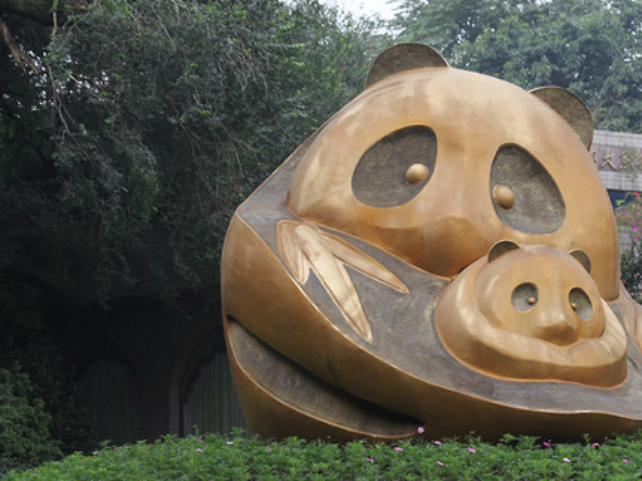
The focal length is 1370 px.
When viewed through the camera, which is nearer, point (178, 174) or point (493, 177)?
point (493, 177)

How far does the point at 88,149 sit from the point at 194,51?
2.10 m

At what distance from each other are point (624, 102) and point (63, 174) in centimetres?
2247

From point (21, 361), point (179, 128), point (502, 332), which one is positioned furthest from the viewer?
point (21, 361)

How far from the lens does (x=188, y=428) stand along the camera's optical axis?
25.3 m

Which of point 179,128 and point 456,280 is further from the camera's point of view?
point 179,128

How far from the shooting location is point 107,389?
2674 centimetres

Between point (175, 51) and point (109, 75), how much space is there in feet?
3.90

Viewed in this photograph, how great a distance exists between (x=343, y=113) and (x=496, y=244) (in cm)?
210

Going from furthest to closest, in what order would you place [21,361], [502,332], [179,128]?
1. [21,361]
2. [179,128]
3. [502,332]

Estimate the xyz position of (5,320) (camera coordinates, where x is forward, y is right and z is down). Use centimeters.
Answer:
(2283, -516, 133)

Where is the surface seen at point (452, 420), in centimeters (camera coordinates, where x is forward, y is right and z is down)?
(1014, 98, 135)

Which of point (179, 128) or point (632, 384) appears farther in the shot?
point (179, 128)

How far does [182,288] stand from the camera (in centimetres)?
2262

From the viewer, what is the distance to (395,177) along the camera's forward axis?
37.2 ft

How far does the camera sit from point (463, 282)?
411 inches

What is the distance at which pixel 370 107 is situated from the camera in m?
11.5

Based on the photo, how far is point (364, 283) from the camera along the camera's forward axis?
35.0 ft

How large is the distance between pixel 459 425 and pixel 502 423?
12.9 inches

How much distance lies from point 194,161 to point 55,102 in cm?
252

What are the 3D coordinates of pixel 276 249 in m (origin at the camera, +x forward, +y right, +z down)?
(10.62, -0.34, 0.07)

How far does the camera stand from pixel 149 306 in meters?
25.0

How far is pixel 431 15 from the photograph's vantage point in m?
42.9
